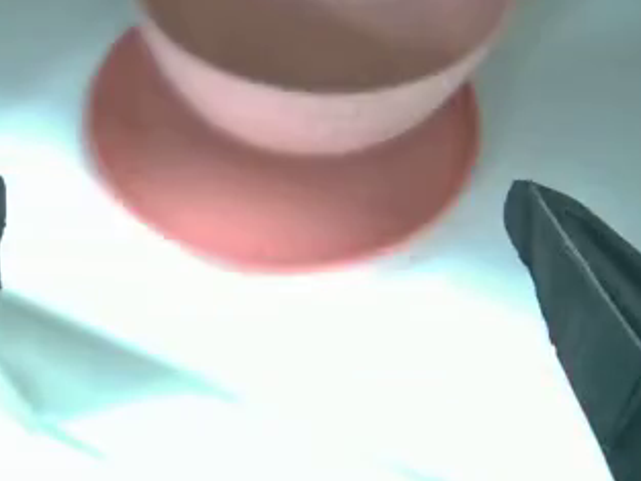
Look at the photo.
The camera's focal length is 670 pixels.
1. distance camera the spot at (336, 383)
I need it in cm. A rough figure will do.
The depth is 24 centimeters.
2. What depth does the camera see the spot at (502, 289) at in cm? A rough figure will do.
About 26 centimeters from the camera.
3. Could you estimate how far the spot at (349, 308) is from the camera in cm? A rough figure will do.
It's about 25 centimeters away.
